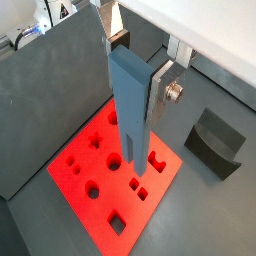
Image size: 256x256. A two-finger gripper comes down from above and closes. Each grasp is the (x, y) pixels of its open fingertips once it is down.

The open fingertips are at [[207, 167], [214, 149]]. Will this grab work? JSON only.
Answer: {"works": true}

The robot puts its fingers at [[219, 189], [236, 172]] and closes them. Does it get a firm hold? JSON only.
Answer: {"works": false, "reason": "off_balance"}

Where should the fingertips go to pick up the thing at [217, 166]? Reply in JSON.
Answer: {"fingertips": [[199, 161], [209, 142]]}

